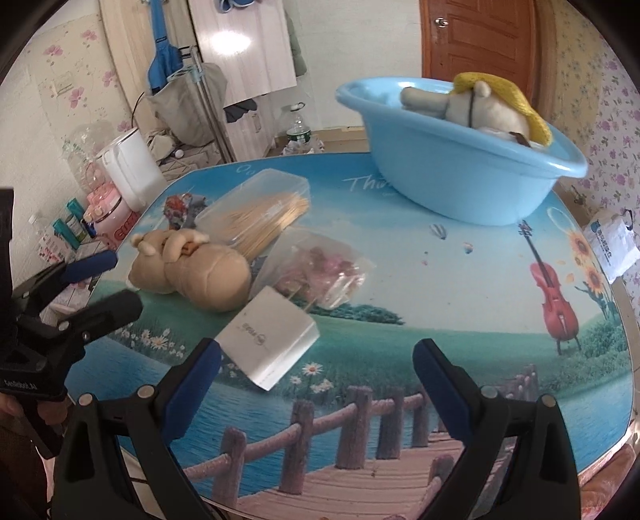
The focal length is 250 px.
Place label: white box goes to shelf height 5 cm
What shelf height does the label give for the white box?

The label gives a shelf height of 5 cm.

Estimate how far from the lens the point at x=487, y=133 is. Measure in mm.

112 mm from the camera.

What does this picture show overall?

A wide-angle view shows black gripper jaws in front of a table with a printed landscape scene, holding a blue basin, a beige doll-like toy, a small white box and some clear packages.

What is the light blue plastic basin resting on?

The basin is resting on the table with the printed landscape scene.

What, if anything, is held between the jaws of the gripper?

Nothing is held; the gripper jaws are open and empty.

